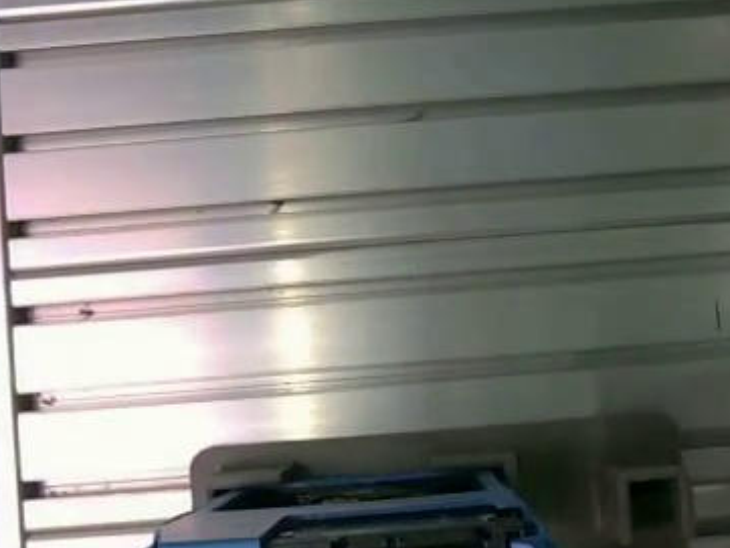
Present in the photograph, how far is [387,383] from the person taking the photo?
36.3cm

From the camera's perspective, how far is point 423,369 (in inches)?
14.35

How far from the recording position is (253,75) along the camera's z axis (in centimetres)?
38.8

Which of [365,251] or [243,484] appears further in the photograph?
[365,251]

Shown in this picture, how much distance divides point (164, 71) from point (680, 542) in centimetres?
32.0

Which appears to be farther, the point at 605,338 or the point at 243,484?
the point at 605,338

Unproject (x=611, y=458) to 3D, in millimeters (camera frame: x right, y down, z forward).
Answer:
(110, 82, 346)

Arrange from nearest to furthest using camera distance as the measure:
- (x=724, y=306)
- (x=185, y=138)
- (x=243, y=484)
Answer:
1. (x=243, y=484)
2. (x=724, y=306)
3. (x=185, y=138)

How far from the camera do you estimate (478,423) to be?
35.7 centimetres

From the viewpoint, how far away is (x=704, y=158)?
1.207 feet

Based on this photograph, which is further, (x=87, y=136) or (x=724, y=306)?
(x=87, y=136)

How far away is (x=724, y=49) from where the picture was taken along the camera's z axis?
0.375m

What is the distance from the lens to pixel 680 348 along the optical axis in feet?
1.169

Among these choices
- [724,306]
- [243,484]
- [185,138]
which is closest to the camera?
[243,484]

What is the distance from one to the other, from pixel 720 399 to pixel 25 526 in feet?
1.058

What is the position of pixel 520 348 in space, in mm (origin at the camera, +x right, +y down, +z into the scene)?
(71, 34, 361)

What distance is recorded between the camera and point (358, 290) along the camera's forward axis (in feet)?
1.216

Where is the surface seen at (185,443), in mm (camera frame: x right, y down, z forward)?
(-82, 77, 365)

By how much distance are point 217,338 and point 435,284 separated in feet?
0.338

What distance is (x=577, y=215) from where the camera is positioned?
1.208ft

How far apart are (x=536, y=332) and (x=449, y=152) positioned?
0.092 metres

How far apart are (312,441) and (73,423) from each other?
11.0 cm

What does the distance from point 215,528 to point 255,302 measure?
0.161 metres
